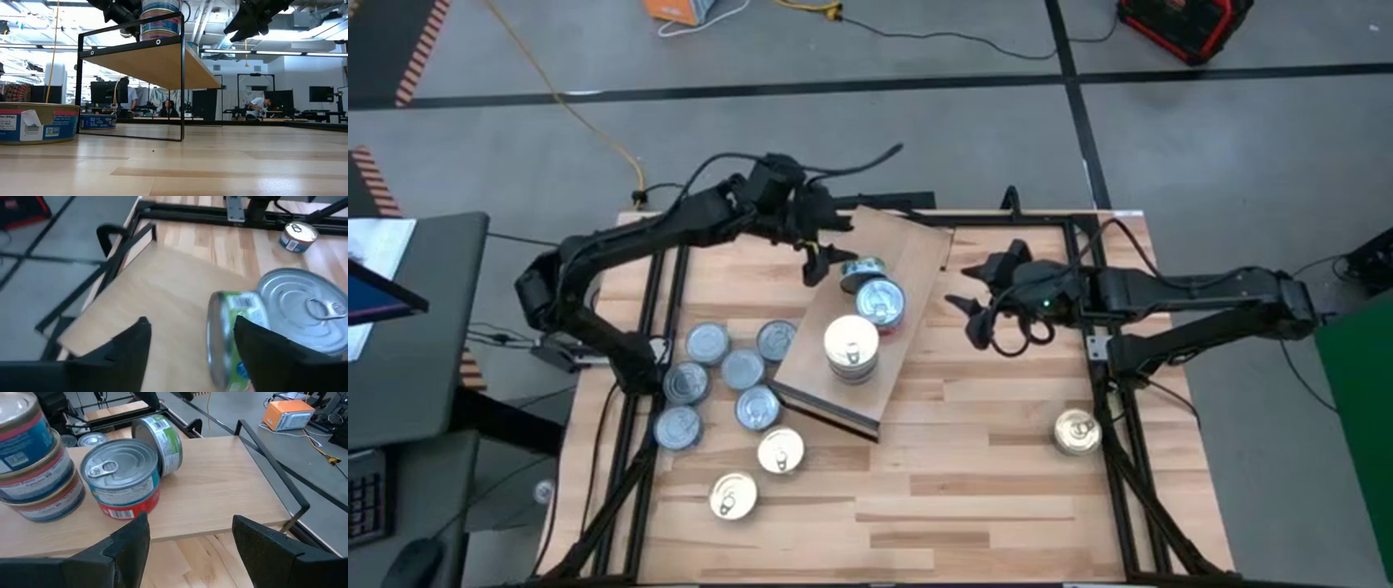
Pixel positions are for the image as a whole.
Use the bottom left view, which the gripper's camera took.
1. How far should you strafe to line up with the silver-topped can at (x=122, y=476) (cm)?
left by 6.7 centimeters
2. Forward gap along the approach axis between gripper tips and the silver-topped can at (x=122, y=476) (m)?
approx. 0.083 meters
